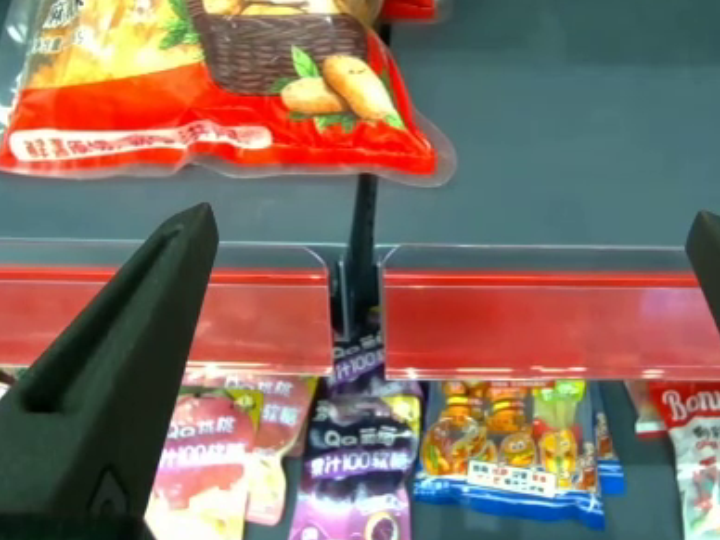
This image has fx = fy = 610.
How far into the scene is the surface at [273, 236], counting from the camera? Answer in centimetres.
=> 23.1 cm.
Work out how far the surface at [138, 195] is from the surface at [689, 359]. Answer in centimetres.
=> 22.2 cm.
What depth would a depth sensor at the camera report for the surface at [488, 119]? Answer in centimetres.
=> 26.8 cm.
